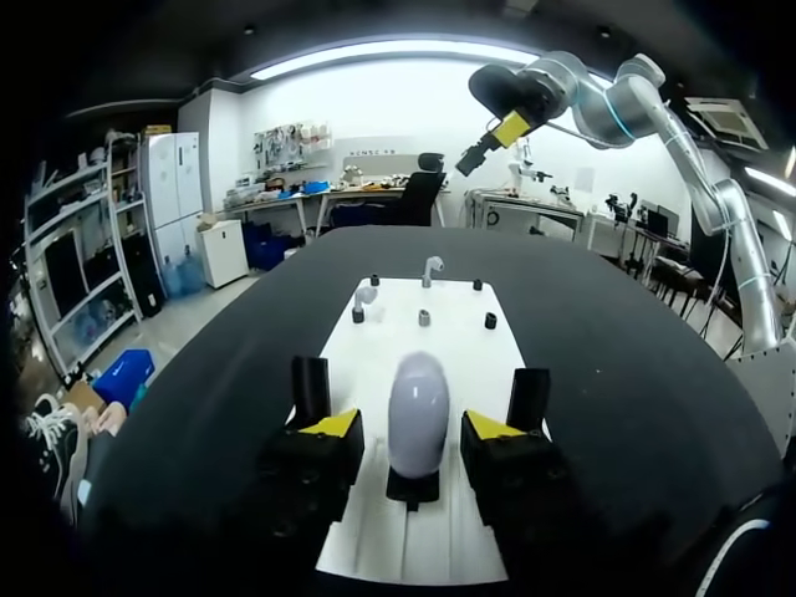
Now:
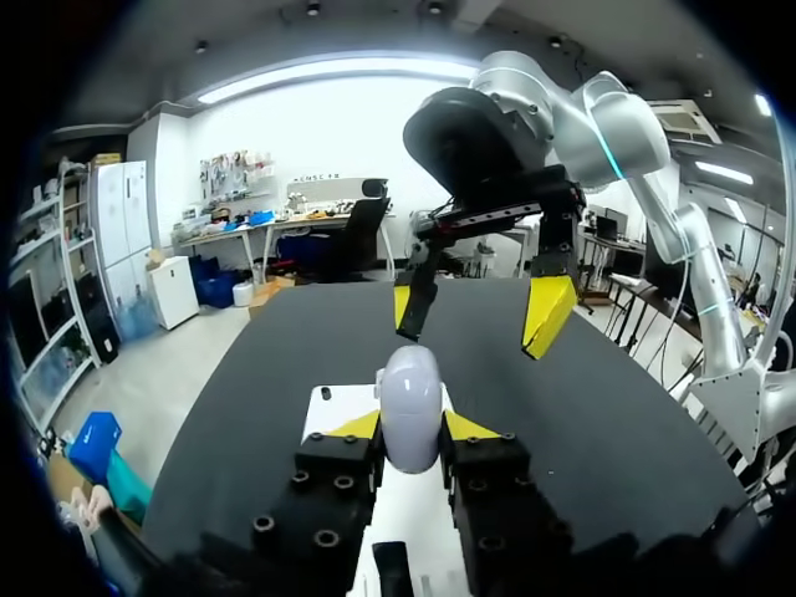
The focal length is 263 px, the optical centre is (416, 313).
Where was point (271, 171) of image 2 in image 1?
[327, 144]
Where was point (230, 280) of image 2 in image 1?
[282, 244]
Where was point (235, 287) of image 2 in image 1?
[287, 252]
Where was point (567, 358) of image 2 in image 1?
[610, 295]
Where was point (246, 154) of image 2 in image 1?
[302, 128]
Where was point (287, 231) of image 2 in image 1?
[342, 202]
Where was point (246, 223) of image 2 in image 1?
[301, 191]
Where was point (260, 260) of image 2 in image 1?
[313, 228]
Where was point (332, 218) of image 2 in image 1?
[388, 190]
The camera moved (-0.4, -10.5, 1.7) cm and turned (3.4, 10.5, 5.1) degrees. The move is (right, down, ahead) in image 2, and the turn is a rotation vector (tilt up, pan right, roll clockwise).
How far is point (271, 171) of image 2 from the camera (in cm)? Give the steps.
In image 1: (327, 144)
Lens distortion: too large to triangulate
Estimated depth ~ 234.9 cm
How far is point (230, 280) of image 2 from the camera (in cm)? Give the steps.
In image 1: (282, 244)
Lens distortion: too large to triangulate
Estimated depth ~ 218.5 cm
